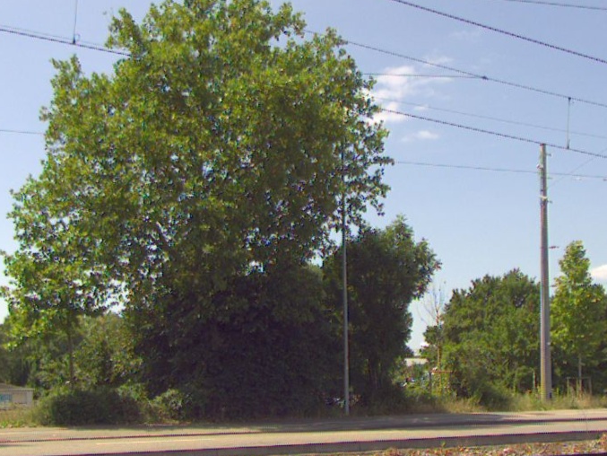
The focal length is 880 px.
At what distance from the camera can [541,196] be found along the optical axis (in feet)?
147

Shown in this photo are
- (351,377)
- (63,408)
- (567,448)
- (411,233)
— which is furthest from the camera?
(411,233)

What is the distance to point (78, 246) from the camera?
26974mm

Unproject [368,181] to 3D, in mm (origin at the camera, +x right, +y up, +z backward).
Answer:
(2285, 1521, -32600)

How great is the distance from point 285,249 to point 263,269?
1.35 metres

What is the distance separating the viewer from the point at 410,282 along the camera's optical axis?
114 feet

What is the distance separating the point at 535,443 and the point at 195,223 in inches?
492

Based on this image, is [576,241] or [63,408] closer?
[63,408]

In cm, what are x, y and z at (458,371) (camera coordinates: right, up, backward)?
(674, -603, -3908)

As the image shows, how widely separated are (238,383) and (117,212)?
6.96 m

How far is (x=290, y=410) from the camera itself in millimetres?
31107

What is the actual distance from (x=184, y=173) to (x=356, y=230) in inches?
354

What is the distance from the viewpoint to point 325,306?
3715 cm

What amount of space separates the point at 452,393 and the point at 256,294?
12.0m

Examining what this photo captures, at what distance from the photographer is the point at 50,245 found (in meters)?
26.5

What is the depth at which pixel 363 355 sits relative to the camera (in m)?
35.5

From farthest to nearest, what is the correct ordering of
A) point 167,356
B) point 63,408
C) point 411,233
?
point 411,233 > point 167,356 > point 63,408

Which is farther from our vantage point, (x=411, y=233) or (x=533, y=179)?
(x=533, y=179)

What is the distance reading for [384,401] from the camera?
3497 cm

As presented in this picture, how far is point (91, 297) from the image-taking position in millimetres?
32186

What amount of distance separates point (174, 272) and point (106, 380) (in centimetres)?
540

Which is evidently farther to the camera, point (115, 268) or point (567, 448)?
point (115, 268)

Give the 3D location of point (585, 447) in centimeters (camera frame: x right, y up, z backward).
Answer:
(541, -406, -1722)
